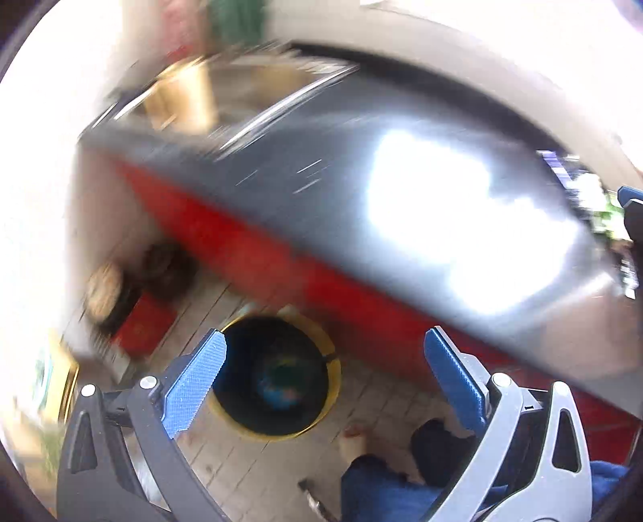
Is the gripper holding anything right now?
No, its jaws are open with nothing between them.
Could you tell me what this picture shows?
It shows a blurry, tilted view of a kitchen with a dark countertop, a metal sink, a round bin on the floor and a gripper's two jaws in front.
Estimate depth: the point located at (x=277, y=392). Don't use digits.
fifty-five centimetres
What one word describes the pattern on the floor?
Tiled
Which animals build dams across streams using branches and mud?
Beavers build dams across streams.
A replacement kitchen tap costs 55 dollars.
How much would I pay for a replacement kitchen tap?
It would cost 55 dollars.
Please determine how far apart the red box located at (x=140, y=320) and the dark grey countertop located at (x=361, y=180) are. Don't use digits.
eighty-nine centimetres
